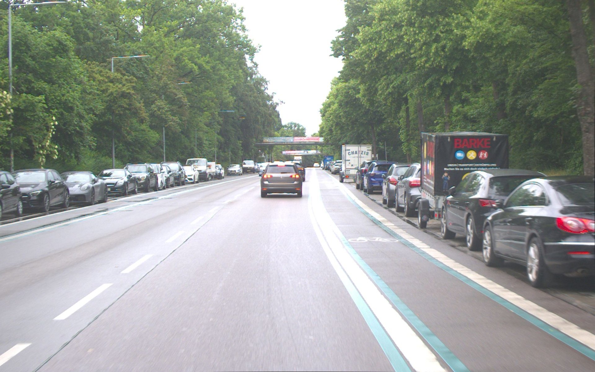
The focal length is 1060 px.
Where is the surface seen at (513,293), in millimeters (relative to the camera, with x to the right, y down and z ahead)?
(2616, 1332, 12771)

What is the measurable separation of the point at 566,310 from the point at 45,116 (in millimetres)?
35838

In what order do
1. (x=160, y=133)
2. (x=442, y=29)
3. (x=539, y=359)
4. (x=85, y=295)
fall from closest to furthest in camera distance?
(x=539, y=359) < (x=85, y=295) < (x=442, y=29) < (x=160, y=133)

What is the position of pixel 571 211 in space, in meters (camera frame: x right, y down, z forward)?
(3.32, 0.35, 12.78)

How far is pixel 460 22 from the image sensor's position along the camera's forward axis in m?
45.4

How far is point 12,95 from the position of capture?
1704 inches

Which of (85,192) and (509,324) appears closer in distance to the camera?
(509,324)

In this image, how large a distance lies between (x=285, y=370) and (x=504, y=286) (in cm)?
614

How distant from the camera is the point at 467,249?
754 inches

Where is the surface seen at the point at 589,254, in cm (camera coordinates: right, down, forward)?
(342, 83, 1238)

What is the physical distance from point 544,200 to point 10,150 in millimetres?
33780

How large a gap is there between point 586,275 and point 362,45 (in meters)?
44.3

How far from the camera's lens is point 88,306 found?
449 inches

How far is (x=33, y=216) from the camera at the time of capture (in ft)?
101

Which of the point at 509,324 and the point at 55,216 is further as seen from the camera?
the point at 55,216

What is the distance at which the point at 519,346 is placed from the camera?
29.8ft

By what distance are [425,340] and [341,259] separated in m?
7.90

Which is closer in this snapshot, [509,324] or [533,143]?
[509,324]

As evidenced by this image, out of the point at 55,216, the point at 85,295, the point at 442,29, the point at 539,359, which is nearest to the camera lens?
the point at 539,359

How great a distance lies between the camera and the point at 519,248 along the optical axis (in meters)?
14.6

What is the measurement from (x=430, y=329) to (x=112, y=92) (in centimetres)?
5529

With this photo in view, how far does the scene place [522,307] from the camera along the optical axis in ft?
37.4

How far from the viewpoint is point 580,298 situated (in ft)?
40.6
